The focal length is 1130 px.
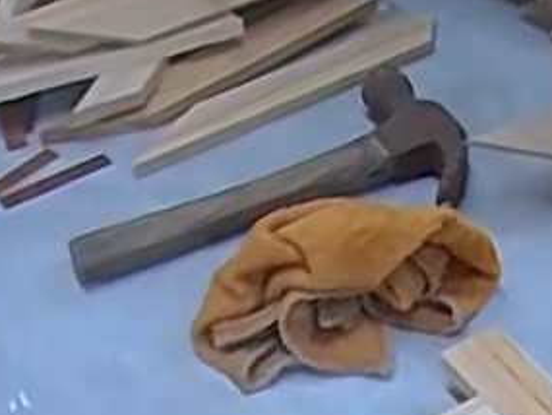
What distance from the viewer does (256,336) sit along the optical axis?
1.532ft

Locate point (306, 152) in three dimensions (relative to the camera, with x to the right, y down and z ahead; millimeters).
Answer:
(15, -27, 561)

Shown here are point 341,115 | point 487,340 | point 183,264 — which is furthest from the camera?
point 341,115

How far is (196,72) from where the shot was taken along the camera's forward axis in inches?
24.42

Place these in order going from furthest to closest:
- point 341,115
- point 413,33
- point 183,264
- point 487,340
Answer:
1. point 413,33
2. point 341,115
3. point 183,264
4. point 487,340

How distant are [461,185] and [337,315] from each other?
10.6cm

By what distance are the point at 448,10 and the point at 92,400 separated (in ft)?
1.054

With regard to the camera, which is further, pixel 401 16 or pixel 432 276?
pixel 401 16

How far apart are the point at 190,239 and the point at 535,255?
6.20 inches

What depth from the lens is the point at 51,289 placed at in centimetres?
51.7

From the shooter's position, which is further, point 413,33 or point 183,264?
point 413,33

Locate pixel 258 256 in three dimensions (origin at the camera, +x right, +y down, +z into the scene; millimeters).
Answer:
(-7, 20, 464)

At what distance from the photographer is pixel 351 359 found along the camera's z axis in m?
0.460

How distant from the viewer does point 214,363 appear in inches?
18.53

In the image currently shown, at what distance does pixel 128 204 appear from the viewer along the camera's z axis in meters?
0.554

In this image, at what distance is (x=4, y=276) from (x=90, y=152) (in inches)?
3.70

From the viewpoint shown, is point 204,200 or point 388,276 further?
point 204,200

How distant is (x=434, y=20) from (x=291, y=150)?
14.1 centimetres

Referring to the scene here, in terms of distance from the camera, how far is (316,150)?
0.560m

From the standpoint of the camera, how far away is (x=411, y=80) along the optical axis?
1.959 feet

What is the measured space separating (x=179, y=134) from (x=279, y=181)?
75 millimetres

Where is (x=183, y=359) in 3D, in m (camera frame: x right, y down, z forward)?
(-0.039, 0.063, 0.479)

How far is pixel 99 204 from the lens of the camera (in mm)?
558
